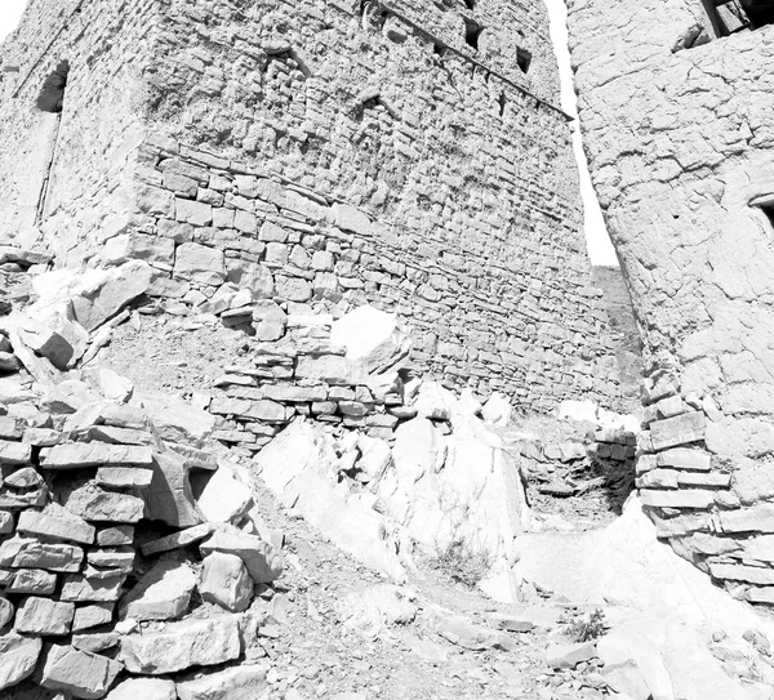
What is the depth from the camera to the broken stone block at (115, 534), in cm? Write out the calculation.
Opposite edges: (95, 537), (134, 534)
Real size across the view ≈ 15.9 cm
Size in pixels = √((134 − 95)² + (537 − 534)²) = 39 px
Focal length ≈ 660 px
Distance from the camera = focal length × real size / size in pixels = 660 × 15.9 / 39 = 269.1 cm
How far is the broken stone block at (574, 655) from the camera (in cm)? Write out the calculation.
Opposite edges: (545, 657), (597, 654)
Real size across the view ≈ 23.1 cm
Size in pixels = √((597 − 545)² + (657 − 654)²) = 52 px
Distance from the camera = focal length × real size / size in pixels = 660 × 23.1 / 52 = 293.2 cm
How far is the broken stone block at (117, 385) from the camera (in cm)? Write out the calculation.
Opposite edges: (97, 385), (133, 385)
Real size across the view ≈ 21.0 cm
Size in pixels = 133 − 97 = 36 px
Distance from the camera = focal length × real size / size in pixels = 660 × 21.0 / 36 = 385.0 cm
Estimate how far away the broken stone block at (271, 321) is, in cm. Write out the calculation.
Opposite edges: (269, 300), (269, 342)
Real size across the view ≈ 36.0 cm
Size in pixels = 342 − 300 = 42 px
Distance from the camera = focal length × real size / size in pixels = 660 × 36.0 / 42 = 565.7 cm
